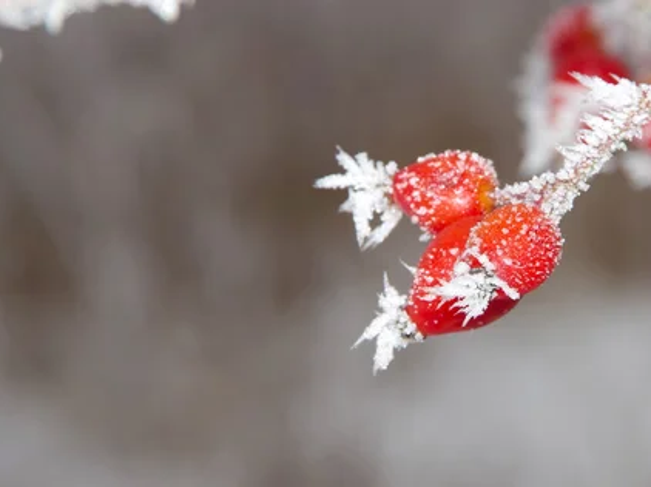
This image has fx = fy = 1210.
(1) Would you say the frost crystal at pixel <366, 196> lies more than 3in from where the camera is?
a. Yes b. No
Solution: a
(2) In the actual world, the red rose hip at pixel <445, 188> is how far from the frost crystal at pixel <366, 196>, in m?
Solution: 0.011m.
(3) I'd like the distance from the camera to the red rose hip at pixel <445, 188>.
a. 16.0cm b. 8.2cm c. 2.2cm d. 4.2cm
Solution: a
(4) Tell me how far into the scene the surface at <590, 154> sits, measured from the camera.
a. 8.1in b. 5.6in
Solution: b
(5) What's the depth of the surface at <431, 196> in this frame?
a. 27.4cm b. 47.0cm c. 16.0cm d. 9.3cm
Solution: c
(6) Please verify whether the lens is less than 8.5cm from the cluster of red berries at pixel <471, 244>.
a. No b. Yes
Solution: a
